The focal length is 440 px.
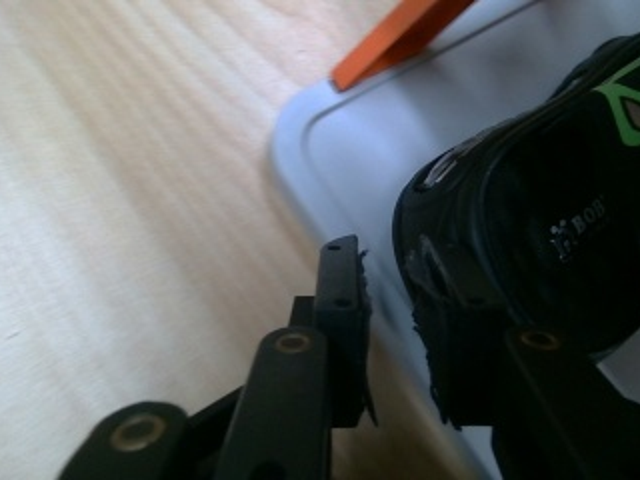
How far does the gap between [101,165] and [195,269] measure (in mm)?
40

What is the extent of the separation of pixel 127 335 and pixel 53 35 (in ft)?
0.30

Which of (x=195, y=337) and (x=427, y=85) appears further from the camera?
(x=427, y=85)

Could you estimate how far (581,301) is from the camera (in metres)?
0.09

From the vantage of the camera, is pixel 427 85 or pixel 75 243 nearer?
pixel 75 243

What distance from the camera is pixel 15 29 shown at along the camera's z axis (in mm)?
131

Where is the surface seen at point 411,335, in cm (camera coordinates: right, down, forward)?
(2.4, 2.5, 11.3)

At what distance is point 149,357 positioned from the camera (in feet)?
0.40

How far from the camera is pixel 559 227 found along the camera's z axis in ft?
0.28

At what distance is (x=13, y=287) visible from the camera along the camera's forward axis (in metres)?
0.12

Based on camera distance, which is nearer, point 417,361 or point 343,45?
point 417,361

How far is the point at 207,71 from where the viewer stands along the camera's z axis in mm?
141

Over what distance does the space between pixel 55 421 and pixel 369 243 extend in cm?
9.4

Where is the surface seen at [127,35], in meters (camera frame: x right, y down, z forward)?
(-0.059, -0.063, 0.138)

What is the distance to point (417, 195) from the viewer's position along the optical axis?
10.6 cm

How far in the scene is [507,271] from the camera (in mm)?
84

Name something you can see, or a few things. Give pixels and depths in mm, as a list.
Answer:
- orange post (401, 39): 123 mm
- black shoe (579, 249): 86 mm

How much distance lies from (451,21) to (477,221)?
0.277 feet
